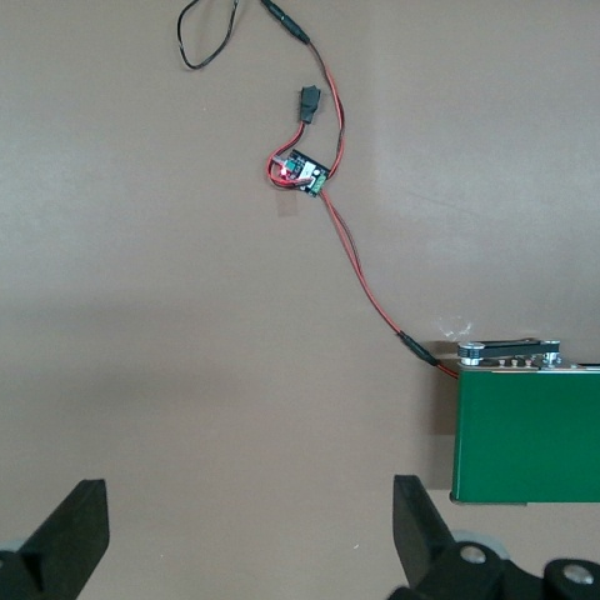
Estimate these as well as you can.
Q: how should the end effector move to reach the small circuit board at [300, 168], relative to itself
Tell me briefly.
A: I'd say 0.028m to the right, 0.182m up and 0.394m forward.
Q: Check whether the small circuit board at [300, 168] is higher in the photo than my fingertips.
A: Yes.
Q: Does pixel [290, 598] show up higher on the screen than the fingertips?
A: No.
